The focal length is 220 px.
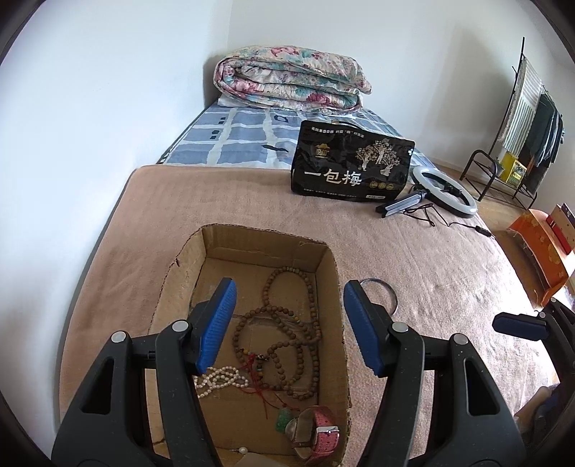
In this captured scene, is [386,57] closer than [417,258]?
No

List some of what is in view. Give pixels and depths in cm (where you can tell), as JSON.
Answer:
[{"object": "metal bangle", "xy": [381, 290]}, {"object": "black printed bag", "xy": [354, 163], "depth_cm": 39.4}, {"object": "open cardboard box", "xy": [325, 258], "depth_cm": 26.9}, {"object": "pink-strapped watch", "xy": [323, 433]}, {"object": "folded floral quilt", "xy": [291, 77], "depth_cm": 83.7}, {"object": "clothes rack", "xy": [521, 121]}]

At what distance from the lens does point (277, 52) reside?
739 mm

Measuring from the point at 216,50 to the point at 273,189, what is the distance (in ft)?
3.230

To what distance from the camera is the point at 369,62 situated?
44.65 inches

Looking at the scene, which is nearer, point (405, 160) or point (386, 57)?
point (405, 160)

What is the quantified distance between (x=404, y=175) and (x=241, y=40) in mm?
1318

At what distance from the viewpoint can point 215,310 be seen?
0.088 m

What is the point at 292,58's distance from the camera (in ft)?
2.466

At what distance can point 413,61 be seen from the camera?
3.573 feet

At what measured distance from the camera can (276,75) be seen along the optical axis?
82.3cm

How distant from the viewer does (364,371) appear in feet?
0.688

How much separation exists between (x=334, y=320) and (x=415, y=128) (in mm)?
1858

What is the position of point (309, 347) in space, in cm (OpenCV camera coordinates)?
(2.4, 13.7, 22.3)

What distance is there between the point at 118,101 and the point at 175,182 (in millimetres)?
217

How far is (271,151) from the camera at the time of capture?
22.54 inches

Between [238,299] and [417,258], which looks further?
[417,258]

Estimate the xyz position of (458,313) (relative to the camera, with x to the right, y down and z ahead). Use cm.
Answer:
(28.8, 14.8, 27.1)
